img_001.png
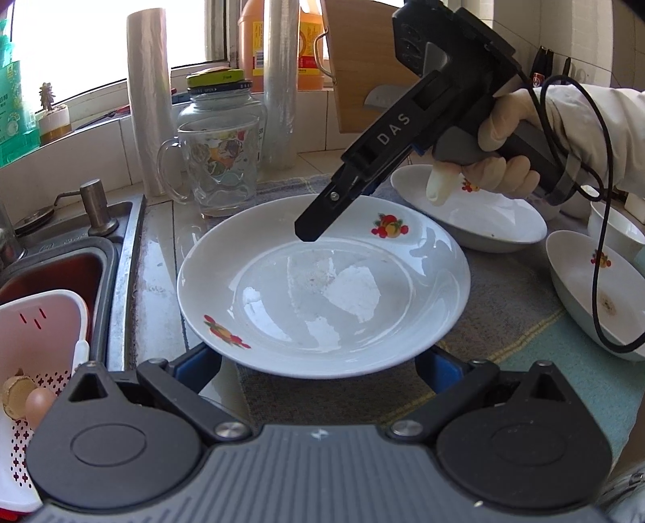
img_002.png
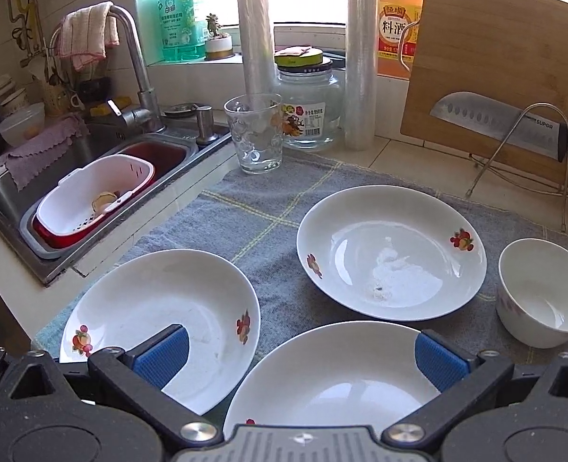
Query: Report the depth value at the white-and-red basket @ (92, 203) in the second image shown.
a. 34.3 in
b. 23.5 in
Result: b.
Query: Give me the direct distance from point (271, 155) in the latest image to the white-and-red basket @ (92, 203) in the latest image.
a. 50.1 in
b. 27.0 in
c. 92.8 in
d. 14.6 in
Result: d.
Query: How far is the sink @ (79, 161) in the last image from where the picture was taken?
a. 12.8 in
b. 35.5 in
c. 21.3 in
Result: b.
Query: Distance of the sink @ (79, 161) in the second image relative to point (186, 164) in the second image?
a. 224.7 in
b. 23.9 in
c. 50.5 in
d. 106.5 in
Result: b.
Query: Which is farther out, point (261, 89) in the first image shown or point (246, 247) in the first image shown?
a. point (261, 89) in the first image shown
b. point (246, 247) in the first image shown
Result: a.
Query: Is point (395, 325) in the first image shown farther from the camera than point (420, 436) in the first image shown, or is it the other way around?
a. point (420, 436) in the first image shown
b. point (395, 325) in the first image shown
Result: b.
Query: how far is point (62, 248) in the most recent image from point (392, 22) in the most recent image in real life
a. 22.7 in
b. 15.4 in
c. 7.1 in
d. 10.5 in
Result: a.
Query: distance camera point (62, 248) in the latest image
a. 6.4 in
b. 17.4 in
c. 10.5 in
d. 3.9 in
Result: b.
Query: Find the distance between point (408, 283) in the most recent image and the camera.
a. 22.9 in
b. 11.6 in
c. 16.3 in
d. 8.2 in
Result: b.
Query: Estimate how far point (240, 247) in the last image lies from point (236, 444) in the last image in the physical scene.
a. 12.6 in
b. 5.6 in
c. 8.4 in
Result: a.
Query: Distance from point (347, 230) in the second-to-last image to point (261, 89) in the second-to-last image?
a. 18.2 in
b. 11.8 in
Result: b.
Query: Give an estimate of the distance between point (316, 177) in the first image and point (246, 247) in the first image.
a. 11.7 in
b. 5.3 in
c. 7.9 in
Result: c.
